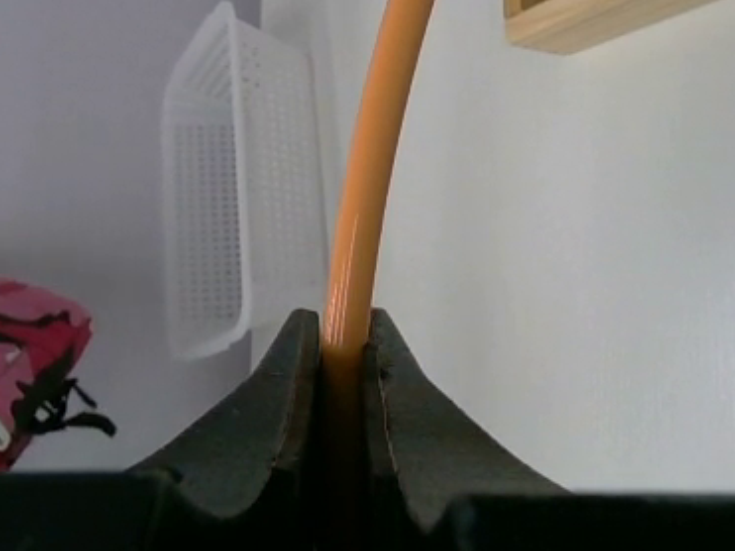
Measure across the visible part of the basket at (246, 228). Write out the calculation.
Real size ≈ 31.0 cm
Opposite edges: (239, 20), (248, 329)
Size in pixels = √((248 - 239)² + (329 - 20)²) = 309 px
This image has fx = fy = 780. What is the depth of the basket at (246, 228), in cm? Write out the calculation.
Depth = focal length × real size / size in pixels = 780 × 31.0 / 309 = 78.3 cm
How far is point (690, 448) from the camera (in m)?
0.407
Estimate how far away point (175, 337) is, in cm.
90.6
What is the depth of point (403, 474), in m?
0.077
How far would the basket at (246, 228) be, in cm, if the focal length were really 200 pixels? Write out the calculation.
Depth = focal length × real size / size in pixels = 200 × 31.0 / 309 = 20.1 cm
